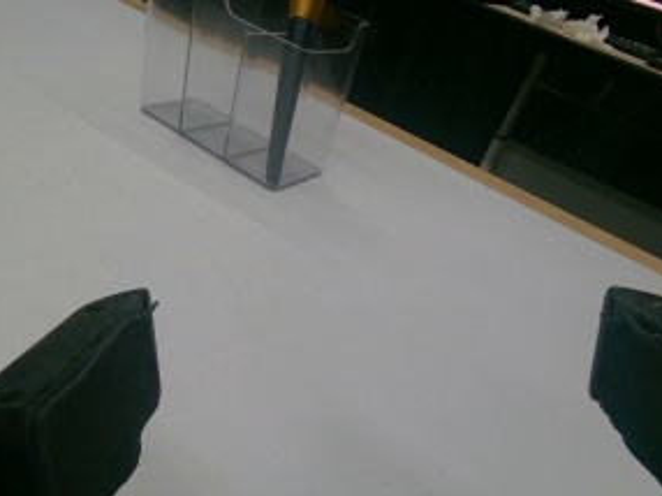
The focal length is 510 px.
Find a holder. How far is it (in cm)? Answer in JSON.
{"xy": [246, 84], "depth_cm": 29.2}
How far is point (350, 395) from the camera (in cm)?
20.7
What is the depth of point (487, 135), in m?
1.735
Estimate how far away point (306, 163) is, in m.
0.326
